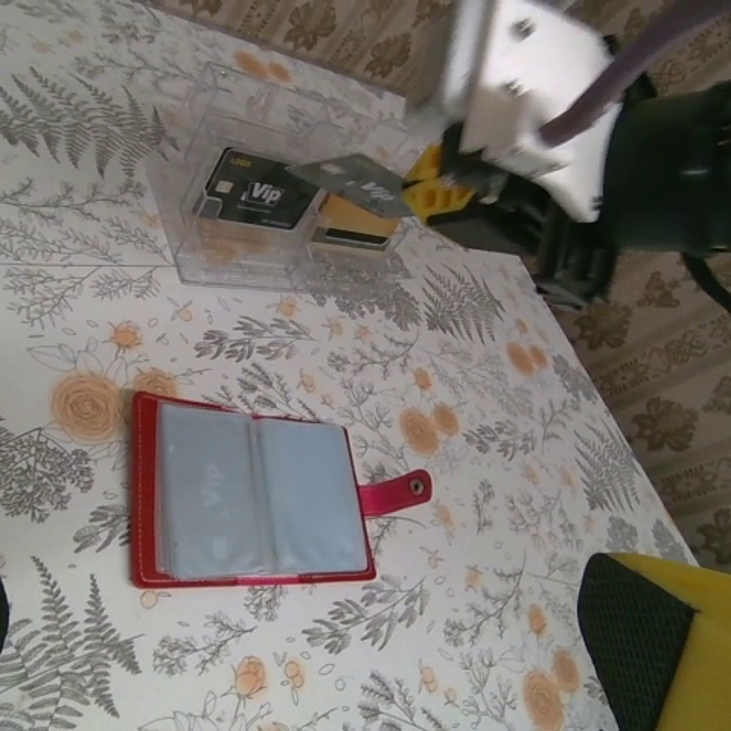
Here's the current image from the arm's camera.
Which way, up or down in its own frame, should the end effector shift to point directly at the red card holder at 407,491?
down
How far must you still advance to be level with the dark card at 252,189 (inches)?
13.7
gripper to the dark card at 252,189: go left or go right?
left
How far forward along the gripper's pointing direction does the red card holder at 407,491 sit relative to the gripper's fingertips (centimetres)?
24.4
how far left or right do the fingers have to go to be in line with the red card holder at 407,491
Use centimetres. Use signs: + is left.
-8.1
